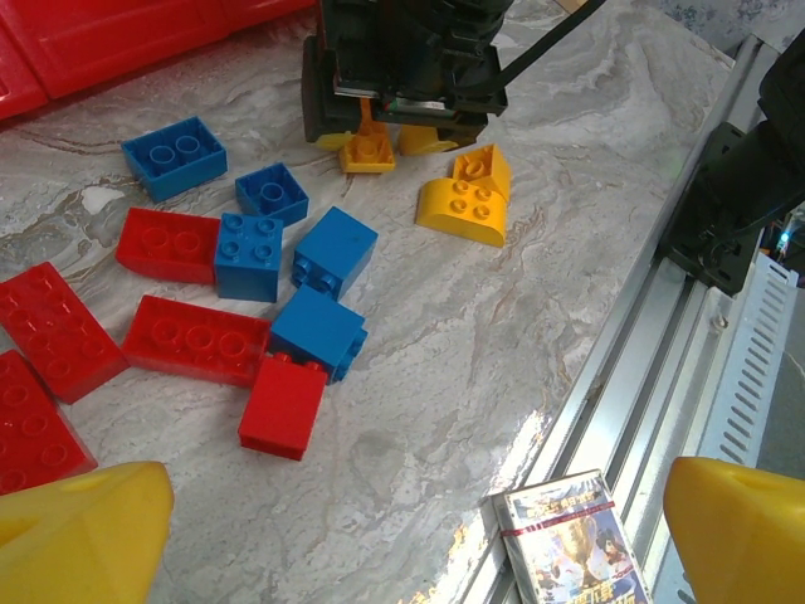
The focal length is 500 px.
<question>How much jaw opening does the blue brick @ [180, 156] require? Say it as you would aloud.</question>
<answer>five centimetres</answer>
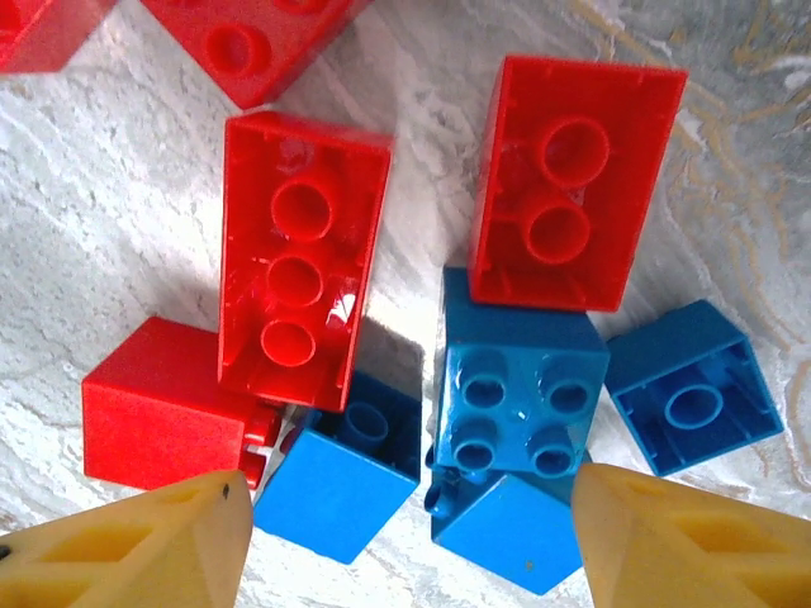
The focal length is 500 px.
<question>How much jaw opening does the blue lego @ [686, 385] require? Say it as you would aloud.</question>
<answer>three centimetres</answer>
